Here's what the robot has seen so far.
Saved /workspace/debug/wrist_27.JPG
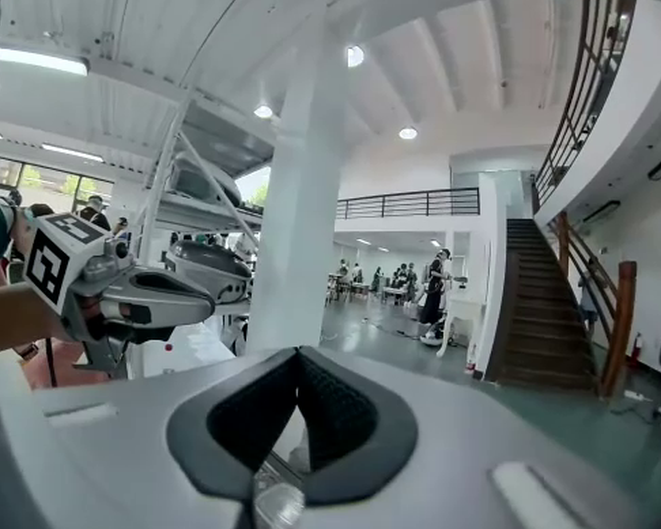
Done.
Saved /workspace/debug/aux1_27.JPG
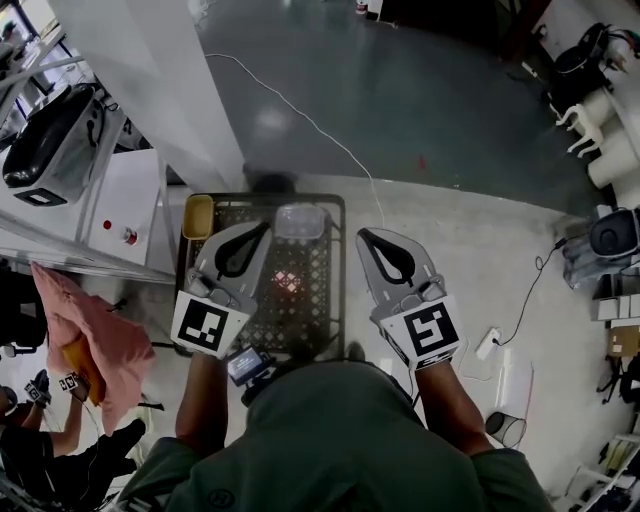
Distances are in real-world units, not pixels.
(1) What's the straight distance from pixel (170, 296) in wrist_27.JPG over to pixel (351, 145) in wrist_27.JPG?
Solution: 8.62 m
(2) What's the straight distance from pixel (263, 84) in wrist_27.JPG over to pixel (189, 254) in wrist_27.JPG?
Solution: 1.93 m
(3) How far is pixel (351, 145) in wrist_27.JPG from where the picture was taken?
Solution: 7.36 m
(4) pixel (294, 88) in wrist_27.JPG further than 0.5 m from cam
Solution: yes
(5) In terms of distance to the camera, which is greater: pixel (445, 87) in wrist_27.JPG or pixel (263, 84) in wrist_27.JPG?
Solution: pixel (445, 87) in wrist_27.JPG
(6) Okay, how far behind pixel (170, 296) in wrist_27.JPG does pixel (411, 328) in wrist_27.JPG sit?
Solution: 3.38 m
